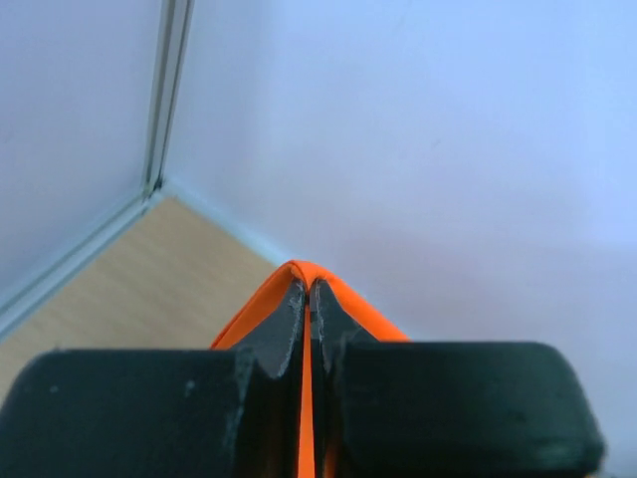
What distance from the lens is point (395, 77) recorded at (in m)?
0.49

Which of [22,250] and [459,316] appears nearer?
[22,250]

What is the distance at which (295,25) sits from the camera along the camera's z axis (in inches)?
19.66

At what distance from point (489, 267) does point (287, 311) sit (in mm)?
579

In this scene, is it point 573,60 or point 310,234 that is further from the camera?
point 310,234

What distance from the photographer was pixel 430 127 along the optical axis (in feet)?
1.69

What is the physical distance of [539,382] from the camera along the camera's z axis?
32 millimetres

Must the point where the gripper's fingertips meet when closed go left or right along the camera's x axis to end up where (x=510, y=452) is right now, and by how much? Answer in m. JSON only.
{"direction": "right", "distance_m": 0.018}

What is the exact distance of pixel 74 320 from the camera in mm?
573

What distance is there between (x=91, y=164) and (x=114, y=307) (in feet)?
0.72

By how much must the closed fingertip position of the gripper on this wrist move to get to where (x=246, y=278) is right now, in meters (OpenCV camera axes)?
(-0.133, 0.051, 0.583)

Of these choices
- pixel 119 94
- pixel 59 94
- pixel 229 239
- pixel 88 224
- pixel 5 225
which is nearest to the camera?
pixel 59 94

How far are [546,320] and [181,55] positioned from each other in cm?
71.4

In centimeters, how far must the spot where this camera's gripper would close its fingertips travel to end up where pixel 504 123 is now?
43.2

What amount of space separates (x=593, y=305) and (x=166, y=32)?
0.75 meters

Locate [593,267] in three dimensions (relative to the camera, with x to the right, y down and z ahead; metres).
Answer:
(0.389, 0.037, 0.548)

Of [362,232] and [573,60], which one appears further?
[362,232]

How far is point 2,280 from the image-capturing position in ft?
1.79

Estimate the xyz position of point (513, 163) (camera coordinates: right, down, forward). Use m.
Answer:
(0.250, -0.100, 0.502)

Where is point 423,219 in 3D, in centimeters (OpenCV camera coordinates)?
(16.2, -3.4, 60.9)

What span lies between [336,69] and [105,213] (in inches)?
18.70

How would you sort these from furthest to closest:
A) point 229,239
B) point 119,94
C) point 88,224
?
point 229,239, point 88,224, point 119,94

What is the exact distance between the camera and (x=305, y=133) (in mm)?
595

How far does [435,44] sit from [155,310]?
0.56 meters

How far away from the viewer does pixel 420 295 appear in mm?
714

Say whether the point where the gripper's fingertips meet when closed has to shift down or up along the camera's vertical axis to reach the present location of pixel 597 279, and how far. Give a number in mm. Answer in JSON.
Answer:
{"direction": "down", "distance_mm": 37}

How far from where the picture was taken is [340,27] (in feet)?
1.57
